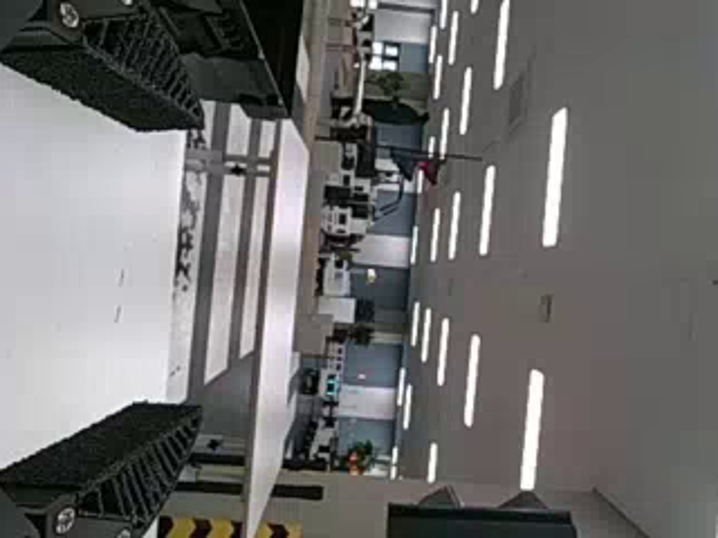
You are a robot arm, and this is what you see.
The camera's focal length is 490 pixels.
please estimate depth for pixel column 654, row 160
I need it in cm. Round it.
290 cm.

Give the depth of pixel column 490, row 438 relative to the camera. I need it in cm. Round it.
572 cm.

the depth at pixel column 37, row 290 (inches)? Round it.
15 in.

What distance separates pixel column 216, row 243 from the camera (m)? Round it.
3.32 m.

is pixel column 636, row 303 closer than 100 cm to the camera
No.

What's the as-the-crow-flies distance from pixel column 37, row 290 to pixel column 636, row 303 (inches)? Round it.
128 in.

